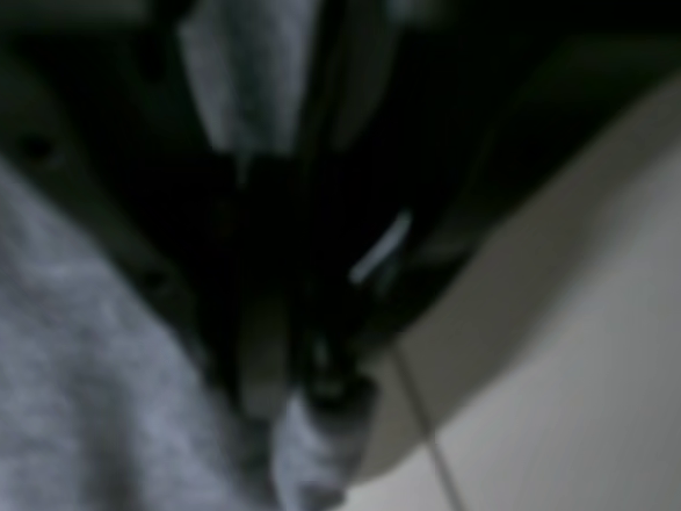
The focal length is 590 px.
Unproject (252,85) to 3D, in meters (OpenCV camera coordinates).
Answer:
(-0.018, -0.034, 0.121)

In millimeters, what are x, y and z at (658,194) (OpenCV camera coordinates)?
(57, -10, 118)

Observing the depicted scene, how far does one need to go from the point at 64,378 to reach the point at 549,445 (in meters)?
0.111

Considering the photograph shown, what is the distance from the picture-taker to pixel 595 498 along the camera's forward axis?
132 mm

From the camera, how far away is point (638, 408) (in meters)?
0.126

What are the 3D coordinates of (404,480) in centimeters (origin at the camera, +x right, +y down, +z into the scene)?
(1.5, 5.2, 13.7)

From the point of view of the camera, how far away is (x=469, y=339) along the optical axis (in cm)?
12.8

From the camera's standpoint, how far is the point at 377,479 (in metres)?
0.138

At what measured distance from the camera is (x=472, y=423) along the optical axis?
13.2 cm

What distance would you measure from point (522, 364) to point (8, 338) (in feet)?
0.384

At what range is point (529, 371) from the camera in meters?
0.127

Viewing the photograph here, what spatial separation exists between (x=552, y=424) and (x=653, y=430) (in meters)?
0.018

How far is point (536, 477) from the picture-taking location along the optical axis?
0.132 meters

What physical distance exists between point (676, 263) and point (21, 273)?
137mm

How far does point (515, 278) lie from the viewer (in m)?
0.124

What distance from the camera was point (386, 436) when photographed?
135mm
